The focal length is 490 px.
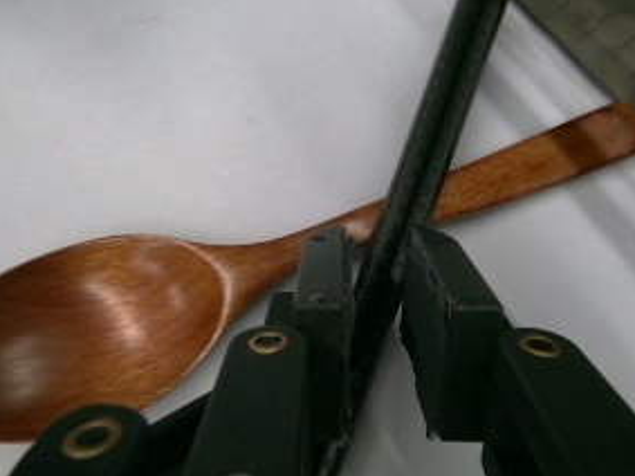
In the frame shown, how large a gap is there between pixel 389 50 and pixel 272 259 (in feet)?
0.259

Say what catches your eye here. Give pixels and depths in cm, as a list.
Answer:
- black chopsticks (420,171): 9.8 cm
- wooden spoon (131,315): 11.3 cm

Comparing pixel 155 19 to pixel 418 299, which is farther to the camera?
pixel 155 19

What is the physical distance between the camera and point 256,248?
0.115 meters

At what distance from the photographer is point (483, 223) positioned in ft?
0.419

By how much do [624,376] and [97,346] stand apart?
12.2 centimetres

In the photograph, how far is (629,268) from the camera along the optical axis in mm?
122

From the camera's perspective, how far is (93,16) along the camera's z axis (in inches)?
6.27

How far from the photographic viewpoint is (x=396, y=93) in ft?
0.470

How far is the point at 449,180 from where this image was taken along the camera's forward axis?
125 millimetres

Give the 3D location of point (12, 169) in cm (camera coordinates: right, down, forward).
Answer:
(-8.7, -2.0, 14.0)

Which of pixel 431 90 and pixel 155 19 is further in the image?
pixel 155 19

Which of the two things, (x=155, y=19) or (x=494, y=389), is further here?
(x=155, y=19)

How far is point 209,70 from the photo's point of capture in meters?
0.149

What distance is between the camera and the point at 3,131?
0.144 meters

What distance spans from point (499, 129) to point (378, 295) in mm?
73

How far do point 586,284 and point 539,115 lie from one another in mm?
50

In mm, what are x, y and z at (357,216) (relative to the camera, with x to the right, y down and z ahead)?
(9, -5, 103)
